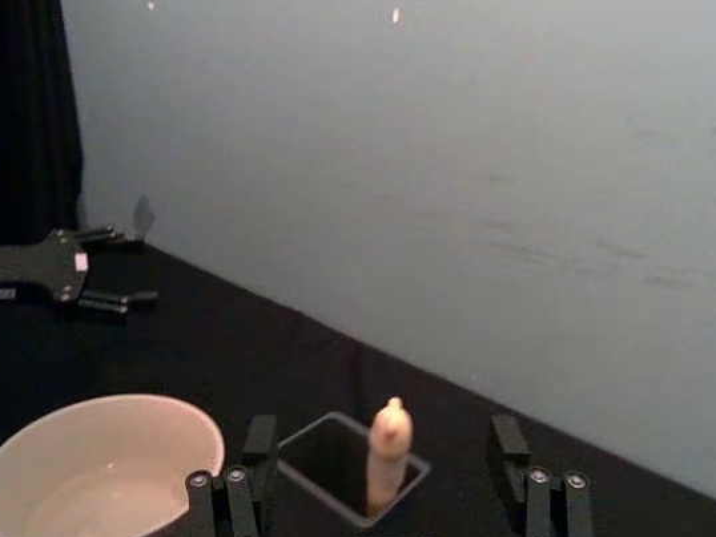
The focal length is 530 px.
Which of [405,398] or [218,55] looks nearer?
[405,398]

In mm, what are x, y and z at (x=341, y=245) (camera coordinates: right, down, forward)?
(-20, -28, 621)

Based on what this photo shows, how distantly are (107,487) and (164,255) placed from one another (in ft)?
1.726

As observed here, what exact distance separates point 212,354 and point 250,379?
0.065m

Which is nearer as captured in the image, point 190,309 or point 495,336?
point 495,336

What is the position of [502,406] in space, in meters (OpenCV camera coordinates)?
(0.142, 0.136, 0.517)

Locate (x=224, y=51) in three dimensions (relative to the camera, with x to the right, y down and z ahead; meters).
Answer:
(-0.173, -0.281, 0.672)

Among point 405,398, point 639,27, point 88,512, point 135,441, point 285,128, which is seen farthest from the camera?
point 285,128

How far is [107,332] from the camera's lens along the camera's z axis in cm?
59.0

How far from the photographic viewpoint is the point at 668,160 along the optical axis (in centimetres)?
39.7

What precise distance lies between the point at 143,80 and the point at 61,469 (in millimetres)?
634

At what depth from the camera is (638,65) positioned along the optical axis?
396 mm

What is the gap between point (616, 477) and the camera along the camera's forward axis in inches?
17.01

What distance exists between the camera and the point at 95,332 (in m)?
0.588

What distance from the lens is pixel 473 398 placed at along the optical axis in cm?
52.7

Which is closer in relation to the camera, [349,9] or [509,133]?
[509,133]

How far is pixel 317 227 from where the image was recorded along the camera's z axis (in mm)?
639

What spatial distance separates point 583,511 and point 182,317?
0.580m

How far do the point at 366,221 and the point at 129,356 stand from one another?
0.291 meters

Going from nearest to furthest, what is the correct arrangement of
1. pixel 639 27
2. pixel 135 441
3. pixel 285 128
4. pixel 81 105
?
pixel 135 441 → pixel 639 27 → pixel 285 128 → pixel 81 105

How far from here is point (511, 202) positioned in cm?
48.1

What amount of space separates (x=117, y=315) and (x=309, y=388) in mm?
195

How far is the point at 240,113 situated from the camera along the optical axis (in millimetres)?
681
